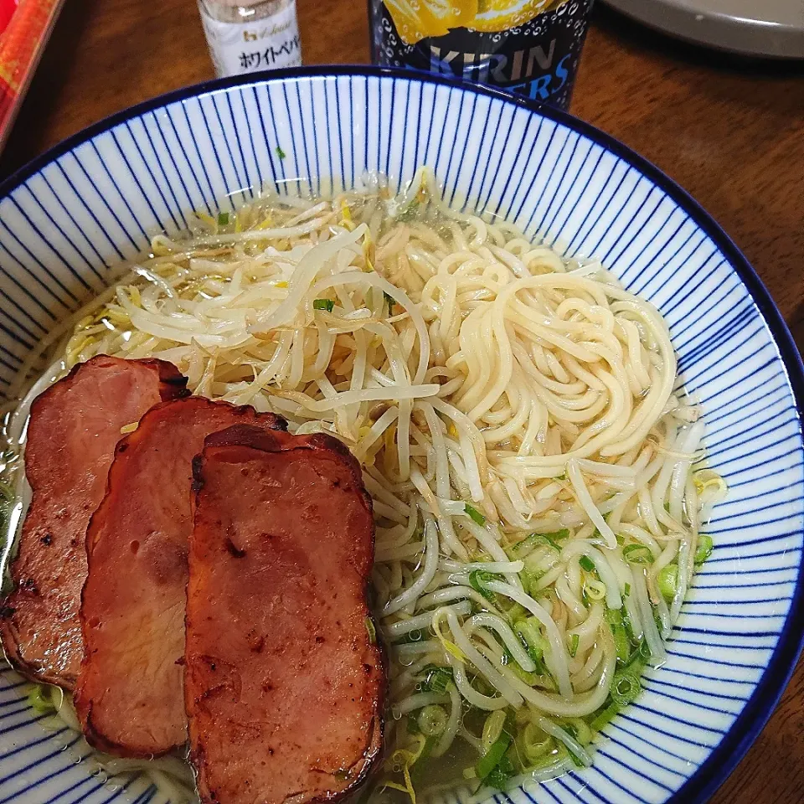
lens-to-chopped green onion at (618, 634) distance	265 mm
measured depth of the surface at (337, 215)	332 mm
distance camera to the sliced roast pork at (145, 580)	247 mm
the chopped green onion at (618, 634) distance from the sliced roast pork at (145, 580)	126 mm
depth to the surface at (347, 468)	251 mm
the surface at (308, 391) depth estimate	289 mm
